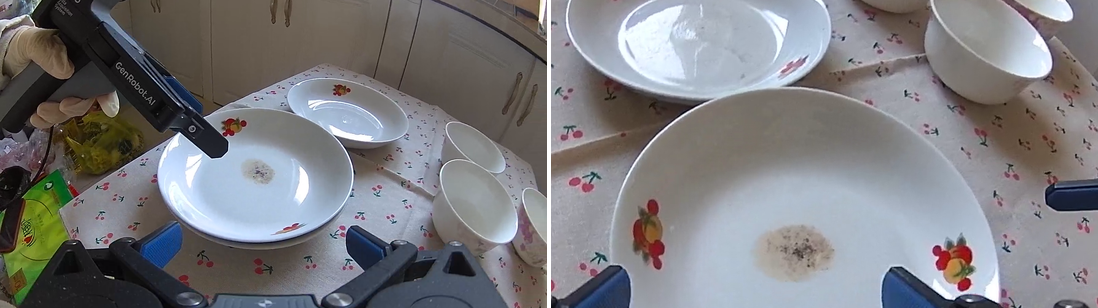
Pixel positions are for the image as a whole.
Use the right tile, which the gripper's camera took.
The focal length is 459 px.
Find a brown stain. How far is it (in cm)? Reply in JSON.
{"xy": [796, 253], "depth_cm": 21.4}
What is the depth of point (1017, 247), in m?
0.249
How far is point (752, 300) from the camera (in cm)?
19.7
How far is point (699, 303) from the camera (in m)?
0.191
